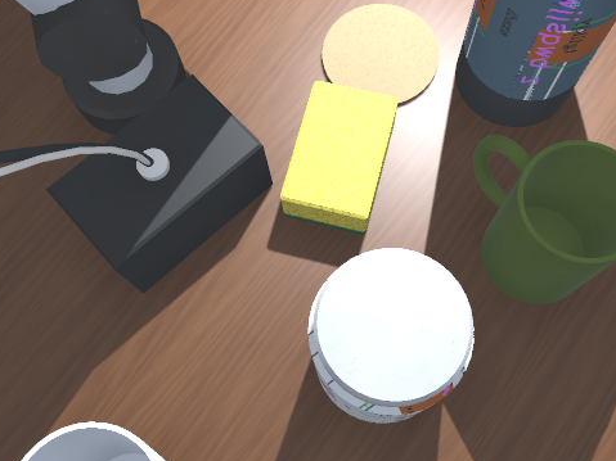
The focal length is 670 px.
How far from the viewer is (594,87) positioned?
1.687ft

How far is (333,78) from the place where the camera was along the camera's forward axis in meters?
0.523

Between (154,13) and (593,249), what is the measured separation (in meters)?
0.383

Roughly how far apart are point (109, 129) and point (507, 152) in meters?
0.287

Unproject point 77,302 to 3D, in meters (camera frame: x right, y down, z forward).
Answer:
(-0.163, 0.051, 0.480)

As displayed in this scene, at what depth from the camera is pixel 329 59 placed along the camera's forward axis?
528 millimetres

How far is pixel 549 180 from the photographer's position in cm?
43.7

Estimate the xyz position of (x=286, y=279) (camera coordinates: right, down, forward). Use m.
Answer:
(-0.015, 0.035, 0.478)

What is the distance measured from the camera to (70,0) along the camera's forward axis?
39.6cm

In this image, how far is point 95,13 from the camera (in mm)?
397

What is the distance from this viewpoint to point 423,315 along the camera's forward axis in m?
0.345

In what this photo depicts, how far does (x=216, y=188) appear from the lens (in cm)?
43.5

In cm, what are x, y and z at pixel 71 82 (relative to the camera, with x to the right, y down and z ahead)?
(-17.2, -10.7, 49.7)

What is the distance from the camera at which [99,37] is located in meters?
0.415

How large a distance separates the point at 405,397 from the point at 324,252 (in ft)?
0.555
